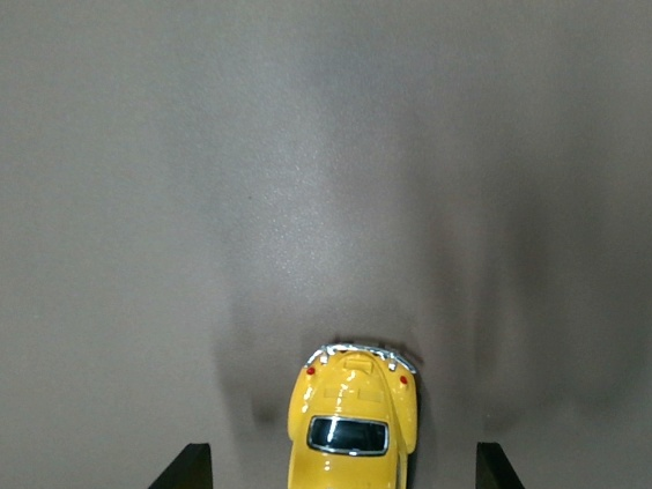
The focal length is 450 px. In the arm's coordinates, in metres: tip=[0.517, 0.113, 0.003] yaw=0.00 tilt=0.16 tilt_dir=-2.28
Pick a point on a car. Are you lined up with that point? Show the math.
Car: pixel (350, 457)
Where the gripper would land: (345, 451)
Offset right in the image ≈ 0.005 m
Offset up in the image ≈ 0.012 m
Image right, in the arm's axes = (cos(yaw), sin(yaw)) = (cos(0.00), sin(0.00)) = (1.000, 0.000)
Image up, in the arm's axes = (-sin(yaw), cos(yaw)) = (0.000, 1.000)
Move = offset right × image right + offset up × image up = 0.005 × (1.000, 0.000) + 0.012 × (0.000, 1.000) = (0.005, 0.012) m
New position = tip + move = (0.517, 0.113) + (0.005, 0.012) = (0.522, 0.125) m
Distance to move = √(0.005² + 0.012²) = 0.013 m
Lined up (within 0.02 m)? 0.013 < 0.02, so yes
